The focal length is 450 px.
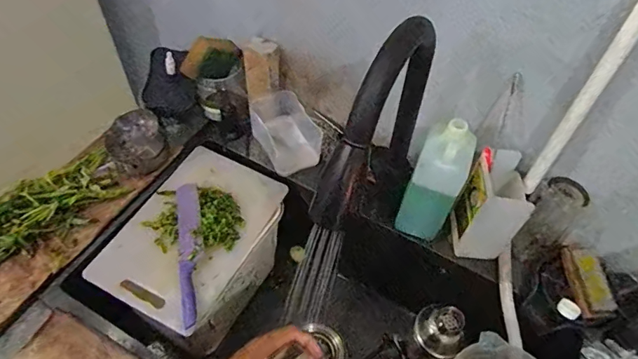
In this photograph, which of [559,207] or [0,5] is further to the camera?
[559,207]

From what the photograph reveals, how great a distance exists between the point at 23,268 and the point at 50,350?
153 mm

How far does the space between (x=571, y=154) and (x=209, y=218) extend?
0.552 m

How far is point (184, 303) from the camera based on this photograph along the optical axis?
658 millimetres

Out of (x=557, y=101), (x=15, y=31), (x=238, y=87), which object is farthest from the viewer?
(x=238, y=87)

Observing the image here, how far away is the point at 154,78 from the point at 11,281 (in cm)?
40.4

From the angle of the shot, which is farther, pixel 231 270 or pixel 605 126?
pixel 231 270

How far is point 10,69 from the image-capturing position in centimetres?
58.4

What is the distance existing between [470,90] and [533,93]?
8.9cm

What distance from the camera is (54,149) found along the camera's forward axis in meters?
0.727

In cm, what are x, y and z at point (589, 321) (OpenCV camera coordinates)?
(39.2, 20.5, 65.4)

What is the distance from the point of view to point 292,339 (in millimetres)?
501

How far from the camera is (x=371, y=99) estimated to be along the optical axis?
42.5cm

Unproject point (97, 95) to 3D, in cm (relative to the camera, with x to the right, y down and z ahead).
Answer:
(-34.0, -13.0, 69.5)

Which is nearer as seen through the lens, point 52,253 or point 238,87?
point 52,253

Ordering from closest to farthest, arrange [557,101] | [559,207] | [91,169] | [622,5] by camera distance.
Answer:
[622,5], [557,101], [559,207], [91,169]

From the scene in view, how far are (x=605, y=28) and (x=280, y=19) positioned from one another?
485 mm

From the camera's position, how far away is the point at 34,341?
23.78 inches

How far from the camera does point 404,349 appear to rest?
2.782ft

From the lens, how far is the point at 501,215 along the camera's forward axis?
636 mm

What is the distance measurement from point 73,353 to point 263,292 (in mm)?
380

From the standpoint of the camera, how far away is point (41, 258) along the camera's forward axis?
69.8 centimetres

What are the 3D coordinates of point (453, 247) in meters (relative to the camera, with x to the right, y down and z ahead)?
(0.225, 0.115, 0.759)
